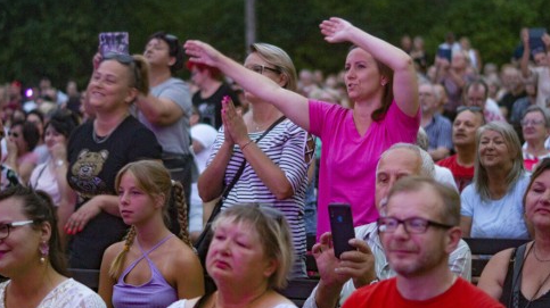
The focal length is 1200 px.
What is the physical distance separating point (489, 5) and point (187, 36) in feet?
23.5

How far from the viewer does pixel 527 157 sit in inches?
354

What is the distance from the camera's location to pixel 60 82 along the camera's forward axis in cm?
2513

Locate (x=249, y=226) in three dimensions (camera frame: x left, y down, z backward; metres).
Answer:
(0.09, 0.26, -4.22)

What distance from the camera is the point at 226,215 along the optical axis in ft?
14.0

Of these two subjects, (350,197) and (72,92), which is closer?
(350,197)

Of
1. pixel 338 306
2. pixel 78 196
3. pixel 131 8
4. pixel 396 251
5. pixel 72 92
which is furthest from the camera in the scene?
pixel 131 8

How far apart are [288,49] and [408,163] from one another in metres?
23.3

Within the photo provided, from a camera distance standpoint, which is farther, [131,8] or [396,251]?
[131,8]

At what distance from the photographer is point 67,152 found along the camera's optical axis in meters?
6.87

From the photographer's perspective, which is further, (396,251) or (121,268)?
(121,268)

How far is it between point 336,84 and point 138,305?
13.9 metres

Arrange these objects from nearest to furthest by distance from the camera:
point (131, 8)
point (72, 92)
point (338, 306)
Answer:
point (338, 306)
point (72, 92)
point (131, 8)

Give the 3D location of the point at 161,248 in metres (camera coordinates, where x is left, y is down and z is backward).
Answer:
(0.55, 0.46, -5.80)

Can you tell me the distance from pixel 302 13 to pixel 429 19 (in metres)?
3.82

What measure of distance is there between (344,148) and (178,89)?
2.50m

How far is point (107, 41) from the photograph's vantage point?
7964mm

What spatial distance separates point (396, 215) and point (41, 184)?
577cm

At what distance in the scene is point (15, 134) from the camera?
37.1 ft

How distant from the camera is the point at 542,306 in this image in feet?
16.1

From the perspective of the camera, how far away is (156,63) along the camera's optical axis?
805cm

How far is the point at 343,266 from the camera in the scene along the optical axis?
176 inches

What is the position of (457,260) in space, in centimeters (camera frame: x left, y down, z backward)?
(-75, 44, -491)
